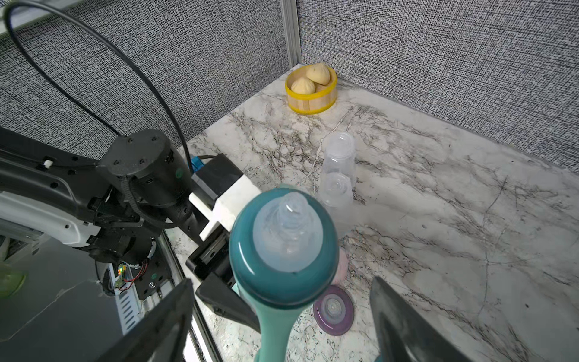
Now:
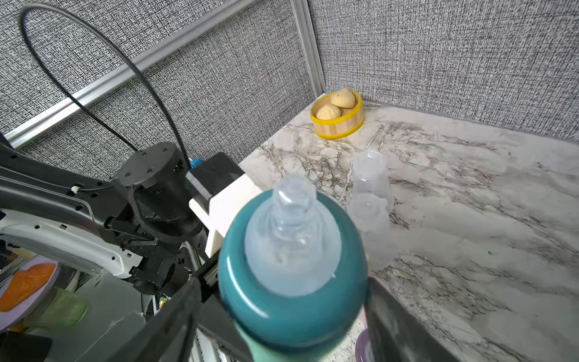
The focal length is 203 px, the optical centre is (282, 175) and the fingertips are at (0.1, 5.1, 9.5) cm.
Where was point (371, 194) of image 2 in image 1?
[340, 174]
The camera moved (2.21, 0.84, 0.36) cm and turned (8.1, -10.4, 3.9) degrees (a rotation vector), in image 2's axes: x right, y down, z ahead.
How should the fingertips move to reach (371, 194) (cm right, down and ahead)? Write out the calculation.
In image 1: (340, 174)
Lens distortion: small
Corrected for the turn = (340, 174) rotated by (-8.1, 10.4, -3.9) degrees = (384, 198)
Shift in x = 384 - 371 = 13 px
Pixels from centre = 384 - 282 = 102 px
Depth = (focal length · move right - pixels from centre · move ahead) / shift = (203 · 2.21 - 102 · 0.36) / 13 = (448.63 - 36.72) / 13 = 411.91 / 13 = 31.7 cm
Right of the camera ≈ 14.0 cm
Down from the camera ≈ 2.8 cm
Offset = (right, down, depth) - fingertips = (14.0, 2.8, 31.7) - (0.1, 5.1, 9.5) = (13.9, -2.3, 22.2) cm
Would closing now pinch that exact spot? no
